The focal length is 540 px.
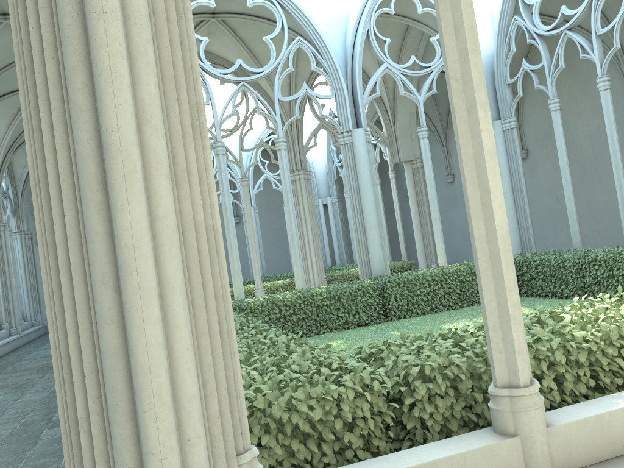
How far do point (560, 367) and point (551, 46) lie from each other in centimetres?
1612

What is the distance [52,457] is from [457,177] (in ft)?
64.7

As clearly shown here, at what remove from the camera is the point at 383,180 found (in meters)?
29.2

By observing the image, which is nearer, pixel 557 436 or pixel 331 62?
pixel 557 436

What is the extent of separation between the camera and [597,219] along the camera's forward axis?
1577 cm

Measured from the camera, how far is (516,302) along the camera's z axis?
2.58 metres

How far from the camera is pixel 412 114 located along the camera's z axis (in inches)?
667

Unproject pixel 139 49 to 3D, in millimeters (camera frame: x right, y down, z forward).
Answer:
(-652, -698, 2039)

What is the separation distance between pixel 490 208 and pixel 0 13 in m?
12.9

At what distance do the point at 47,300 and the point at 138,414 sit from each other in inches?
23.0

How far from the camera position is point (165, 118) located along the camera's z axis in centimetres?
212

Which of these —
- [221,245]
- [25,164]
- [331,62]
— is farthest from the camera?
[25,164]

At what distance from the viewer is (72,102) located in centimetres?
198

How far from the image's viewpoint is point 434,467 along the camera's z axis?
2392mm

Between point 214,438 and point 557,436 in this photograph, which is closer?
point 214,438

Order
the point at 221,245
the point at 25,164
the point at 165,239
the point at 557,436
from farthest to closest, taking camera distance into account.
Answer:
the point at 25,164 > the point at 557,436 > the point at 221,245 > the point at 165,239

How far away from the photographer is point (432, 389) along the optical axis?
9.53 feet

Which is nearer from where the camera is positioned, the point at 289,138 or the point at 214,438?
the point at 214,438

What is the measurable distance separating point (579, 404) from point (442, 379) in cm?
71

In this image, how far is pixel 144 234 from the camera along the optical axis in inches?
75.5

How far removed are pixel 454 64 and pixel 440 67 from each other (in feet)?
34.2

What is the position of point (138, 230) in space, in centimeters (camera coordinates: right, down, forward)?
(-61, -1, 190)

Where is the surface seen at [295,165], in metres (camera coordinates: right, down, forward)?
(-0.48, -2.03, 15.99)
